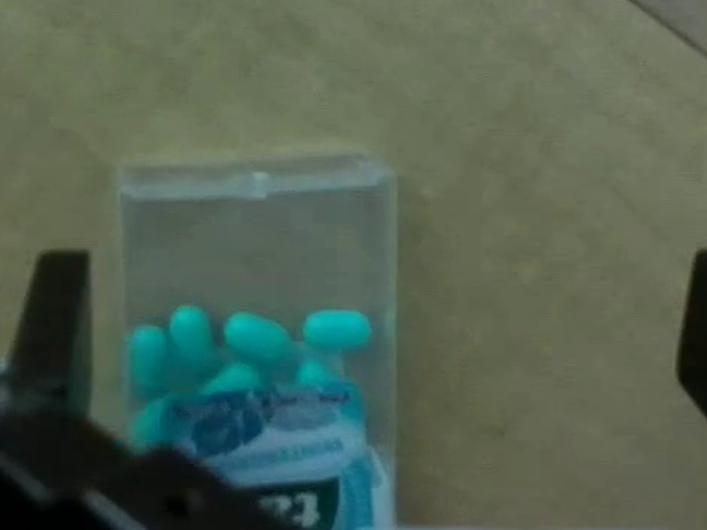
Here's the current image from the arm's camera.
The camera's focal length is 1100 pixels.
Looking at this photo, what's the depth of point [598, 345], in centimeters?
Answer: 20.8
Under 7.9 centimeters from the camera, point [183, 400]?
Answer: No
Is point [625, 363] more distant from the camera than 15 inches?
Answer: No
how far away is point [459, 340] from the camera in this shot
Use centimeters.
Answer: 20.2
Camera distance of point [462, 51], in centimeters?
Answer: 18.1
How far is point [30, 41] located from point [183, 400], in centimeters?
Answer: 6.3
